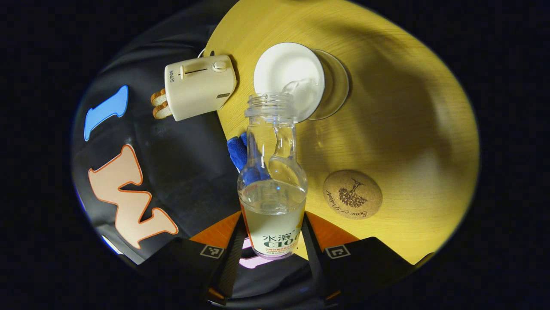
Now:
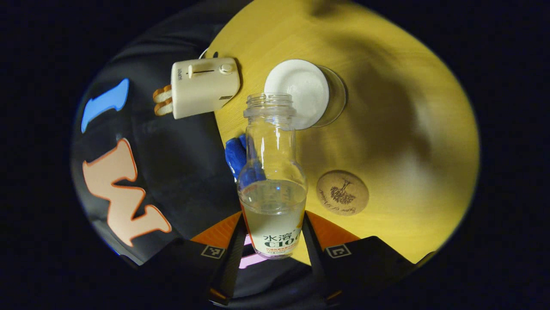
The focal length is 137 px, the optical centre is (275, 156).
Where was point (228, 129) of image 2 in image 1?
[231, 128]
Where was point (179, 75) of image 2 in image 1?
[171, 77]
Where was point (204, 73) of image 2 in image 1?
[197, 72]
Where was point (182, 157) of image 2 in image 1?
[187, 159]
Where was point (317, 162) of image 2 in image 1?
[321, 160]
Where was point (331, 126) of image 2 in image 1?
[334, 118]
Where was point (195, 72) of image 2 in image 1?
[187, 72]
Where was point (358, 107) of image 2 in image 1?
[364, 93]
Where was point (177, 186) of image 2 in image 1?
[183, 188]
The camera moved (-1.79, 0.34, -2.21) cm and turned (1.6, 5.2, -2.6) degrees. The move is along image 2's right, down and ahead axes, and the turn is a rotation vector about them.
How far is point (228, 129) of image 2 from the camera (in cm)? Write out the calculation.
Match in image 1: (231, 128)
Lens distortion: too large to triangulate
Estimated depth ≈ 41.2 cm
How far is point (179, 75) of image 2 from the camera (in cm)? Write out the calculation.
Match in image 1: (171, 77)
Lens distortion: too large to triangulate
Estimated depth ≈ 17.5 cm
